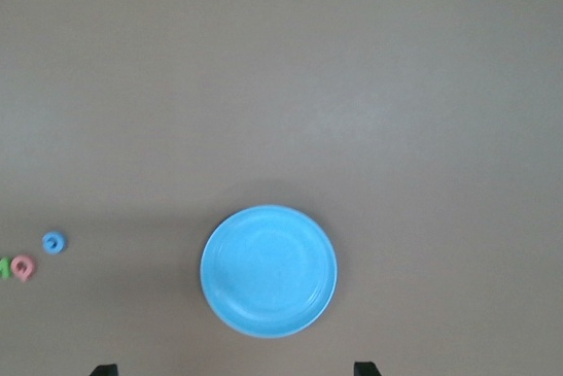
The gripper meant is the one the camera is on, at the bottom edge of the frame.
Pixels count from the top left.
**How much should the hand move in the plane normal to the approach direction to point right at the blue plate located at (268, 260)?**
2.3 cm to the right / 4.2 cm down

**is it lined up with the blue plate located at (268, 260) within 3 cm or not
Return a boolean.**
false

